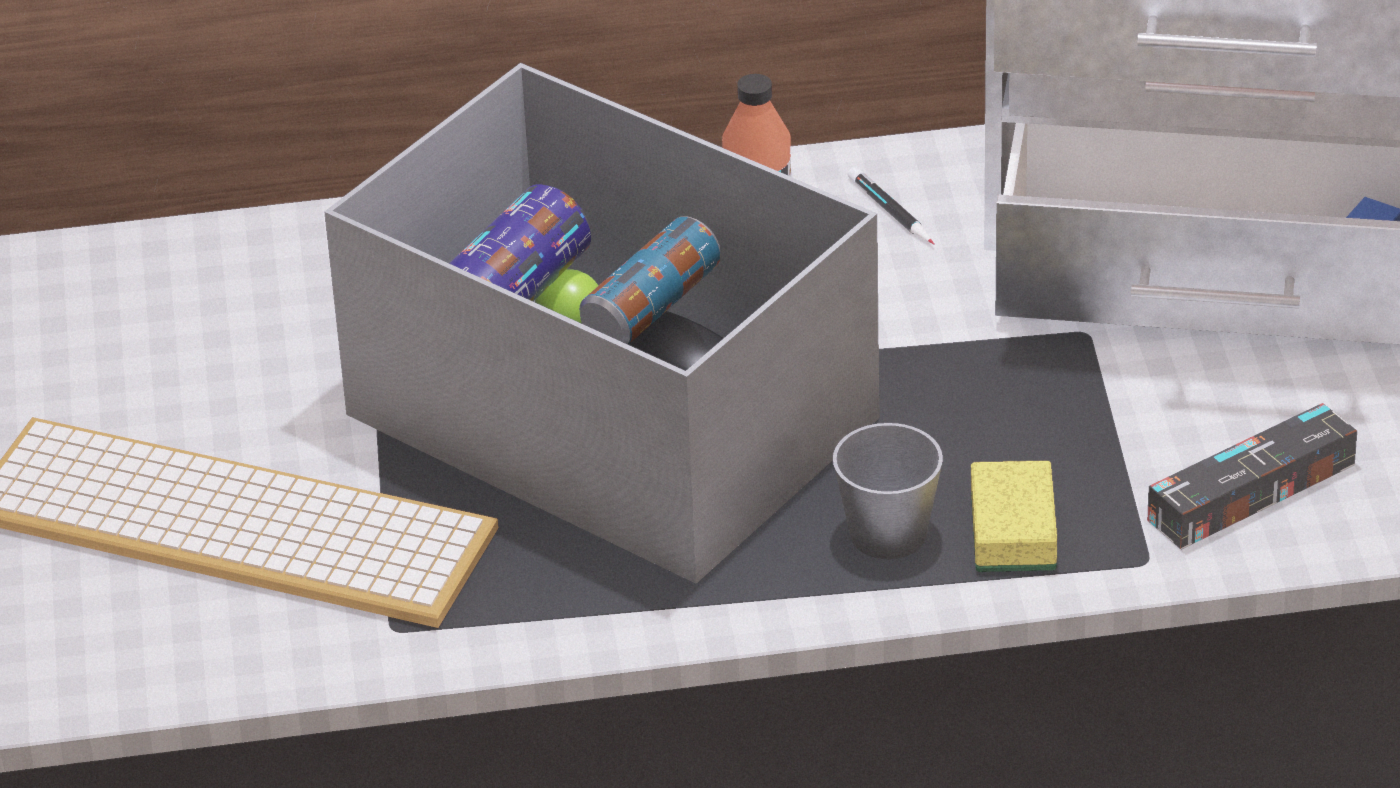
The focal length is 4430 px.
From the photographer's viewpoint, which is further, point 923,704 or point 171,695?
point 923,704

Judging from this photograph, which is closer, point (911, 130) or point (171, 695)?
point (171, 695)

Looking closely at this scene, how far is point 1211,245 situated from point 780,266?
0.37 m

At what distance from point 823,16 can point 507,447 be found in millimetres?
702

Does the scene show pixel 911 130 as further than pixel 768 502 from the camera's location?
Yes

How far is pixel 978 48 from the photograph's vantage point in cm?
426.1

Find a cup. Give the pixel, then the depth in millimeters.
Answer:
(888,487), 3696 millimeters

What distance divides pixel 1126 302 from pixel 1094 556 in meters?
0.29

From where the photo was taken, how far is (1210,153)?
395.2cm

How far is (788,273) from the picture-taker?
3769 mm

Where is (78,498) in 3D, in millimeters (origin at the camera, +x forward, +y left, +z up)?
(3731, 523, -88)

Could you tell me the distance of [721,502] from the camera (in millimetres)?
3631

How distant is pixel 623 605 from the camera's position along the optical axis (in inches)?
142.90

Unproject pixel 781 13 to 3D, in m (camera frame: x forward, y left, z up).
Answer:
(4.202, -0.077, 0.361)

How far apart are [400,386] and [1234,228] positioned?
28.47 inches

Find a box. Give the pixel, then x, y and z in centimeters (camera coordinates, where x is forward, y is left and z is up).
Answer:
[1251,475], at (367.1, -45.7, -6.7)

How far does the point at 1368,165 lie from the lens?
3.93m

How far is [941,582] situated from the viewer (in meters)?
3.64

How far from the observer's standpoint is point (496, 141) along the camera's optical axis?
385.5cm
